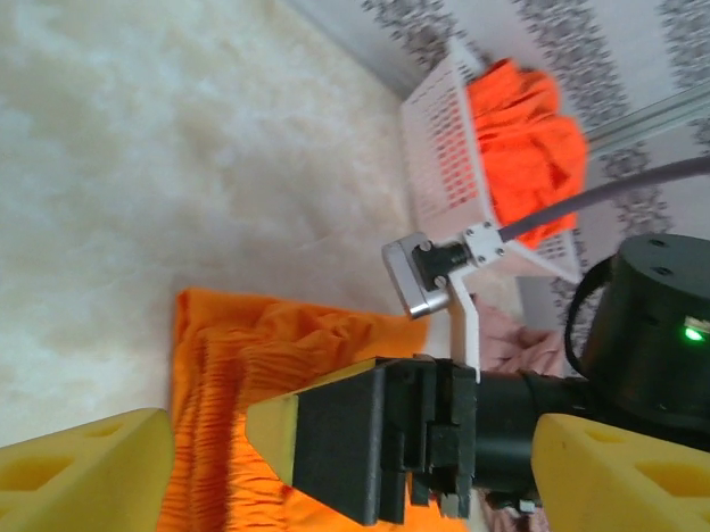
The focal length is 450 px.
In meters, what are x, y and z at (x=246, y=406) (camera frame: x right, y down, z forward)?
(-0.056, 0.072, 0.228)

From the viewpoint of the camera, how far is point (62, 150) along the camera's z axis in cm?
24.5

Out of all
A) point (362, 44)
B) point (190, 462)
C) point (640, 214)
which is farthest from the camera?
point (640, 214)

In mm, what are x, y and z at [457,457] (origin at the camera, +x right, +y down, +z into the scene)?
(40, 75, 173)

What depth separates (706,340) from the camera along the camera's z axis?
0.154 metres

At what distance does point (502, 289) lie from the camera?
71.2 cm

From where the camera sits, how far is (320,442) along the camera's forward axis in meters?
0.174

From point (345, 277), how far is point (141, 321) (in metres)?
0.194

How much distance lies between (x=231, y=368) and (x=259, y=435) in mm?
59

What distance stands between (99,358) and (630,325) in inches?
9.71

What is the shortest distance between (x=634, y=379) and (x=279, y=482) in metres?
0.171

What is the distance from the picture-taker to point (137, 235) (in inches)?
10.42

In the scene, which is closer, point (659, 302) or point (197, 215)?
point (659, 302)

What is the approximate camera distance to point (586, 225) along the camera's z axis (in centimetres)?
79.4

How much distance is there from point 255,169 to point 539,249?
0.526m

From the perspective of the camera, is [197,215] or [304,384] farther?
[197,215]

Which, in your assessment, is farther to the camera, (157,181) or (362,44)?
(362,44)

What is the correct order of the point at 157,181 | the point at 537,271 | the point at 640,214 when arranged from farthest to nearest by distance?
the point at 640,214 → the point at 537,271 → the point at 157,181

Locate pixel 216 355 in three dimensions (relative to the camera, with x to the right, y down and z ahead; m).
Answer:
(-0.075, 0.048, 0.241)

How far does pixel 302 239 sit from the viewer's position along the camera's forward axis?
1.242ft

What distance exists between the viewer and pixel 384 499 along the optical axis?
0.172 meters

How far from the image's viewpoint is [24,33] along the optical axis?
247mm

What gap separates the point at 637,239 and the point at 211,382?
0.214m
